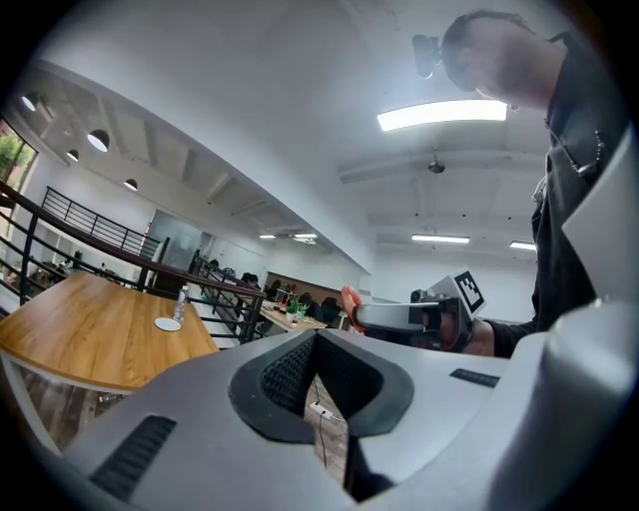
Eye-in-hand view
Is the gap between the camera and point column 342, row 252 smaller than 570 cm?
Yes
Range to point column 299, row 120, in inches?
63.5 in
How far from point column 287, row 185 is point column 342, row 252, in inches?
61.2 in
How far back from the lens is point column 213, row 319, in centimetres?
124.1 cm
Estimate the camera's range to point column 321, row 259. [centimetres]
541.2 cm
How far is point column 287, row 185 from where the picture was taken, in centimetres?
167.8 cm
